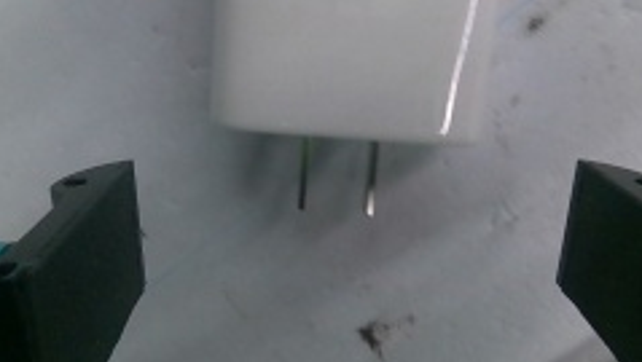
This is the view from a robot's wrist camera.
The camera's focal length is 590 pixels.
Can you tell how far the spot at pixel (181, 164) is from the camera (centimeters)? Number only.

12.5

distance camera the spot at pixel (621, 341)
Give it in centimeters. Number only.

9.0

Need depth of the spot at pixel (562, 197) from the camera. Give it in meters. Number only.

0.128

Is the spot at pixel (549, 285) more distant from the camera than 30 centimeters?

No.

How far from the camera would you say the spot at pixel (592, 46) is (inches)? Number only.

4.8

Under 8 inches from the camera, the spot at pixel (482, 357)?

Yes.

